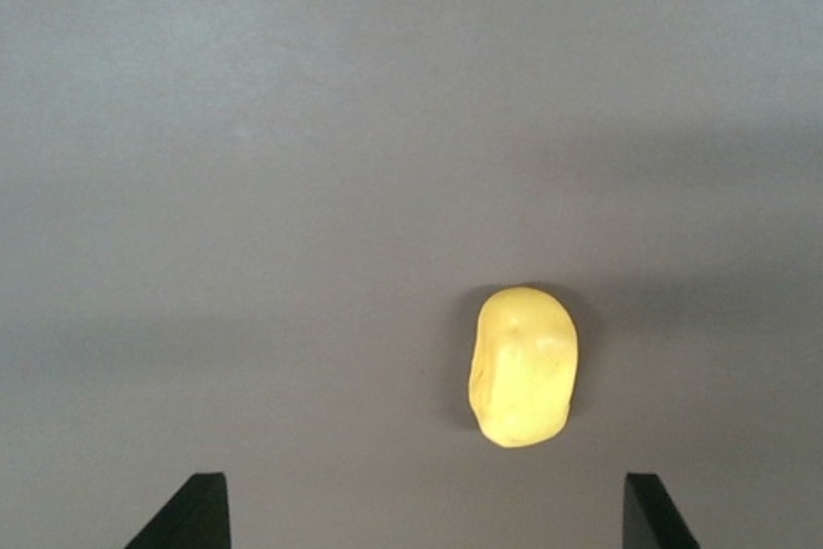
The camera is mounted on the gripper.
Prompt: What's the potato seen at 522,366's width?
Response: 6 cm

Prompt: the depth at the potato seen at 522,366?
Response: 35 cm

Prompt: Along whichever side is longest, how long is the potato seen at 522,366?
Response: 9 cm

